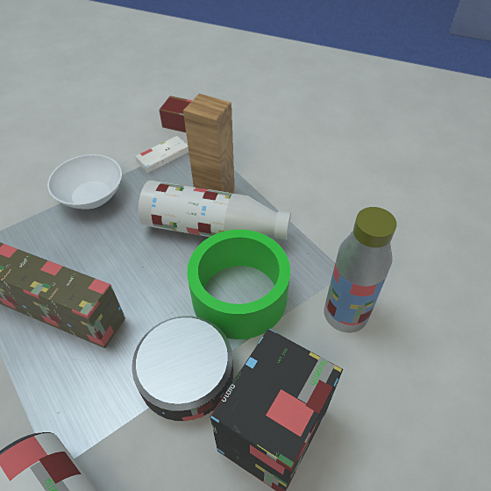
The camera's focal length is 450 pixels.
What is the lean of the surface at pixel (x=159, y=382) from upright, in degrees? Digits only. 90
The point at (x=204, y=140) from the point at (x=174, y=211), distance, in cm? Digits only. 8.0
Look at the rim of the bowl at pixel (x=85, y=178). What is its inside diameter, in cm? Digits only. 8.1
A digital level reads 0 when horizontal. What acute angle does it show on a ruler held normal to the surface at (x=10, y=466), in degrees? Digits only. 84
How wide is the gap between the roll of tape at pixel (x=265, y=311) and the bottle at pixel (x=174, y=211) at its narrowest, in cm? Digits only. 0.9
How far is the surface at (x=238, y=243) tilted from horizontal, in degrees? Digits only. 90
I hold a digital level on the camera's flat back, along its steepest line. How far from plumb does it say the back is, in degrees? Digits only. 52
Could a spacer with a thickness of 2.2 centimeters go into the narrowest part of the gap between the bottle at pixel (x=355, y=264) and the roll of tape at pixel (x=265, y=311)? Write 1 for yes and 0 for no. 1
